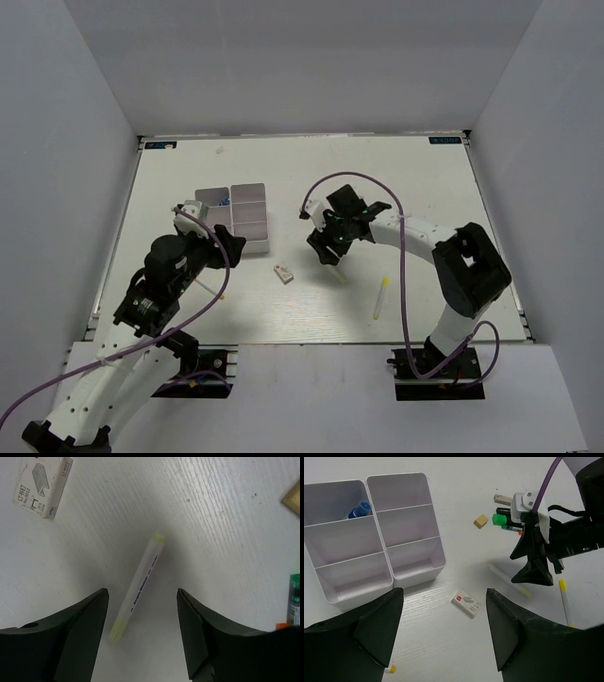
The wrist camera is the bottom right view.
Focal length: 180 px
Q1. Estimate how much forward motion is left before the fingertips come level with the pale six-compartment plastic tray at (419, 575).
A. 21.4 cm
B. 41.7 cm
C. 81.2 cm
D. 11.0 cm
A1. D

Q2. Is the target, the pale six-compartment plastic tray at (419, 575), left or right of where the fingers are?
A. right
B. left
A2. B

